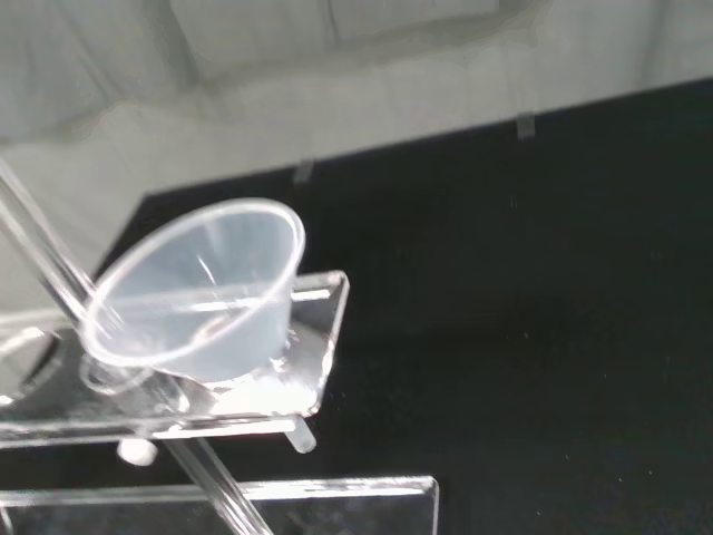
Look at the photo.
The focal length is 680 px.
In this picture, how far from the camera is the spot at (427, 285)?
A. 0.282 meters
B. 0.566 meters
B.
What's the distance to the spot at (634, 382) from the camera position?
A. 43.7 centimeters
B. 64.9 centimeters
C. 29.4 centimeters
A.
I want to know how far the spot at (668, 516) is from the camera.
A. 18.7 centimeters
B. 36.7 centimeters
B.
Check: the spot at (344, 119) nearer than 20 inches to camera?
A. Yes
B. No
B.
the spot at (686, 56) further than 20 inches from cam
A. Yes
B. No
A.
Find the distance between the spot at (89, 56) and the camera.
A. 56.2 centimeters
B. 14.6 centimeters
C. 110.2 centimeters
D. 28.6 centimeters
C.
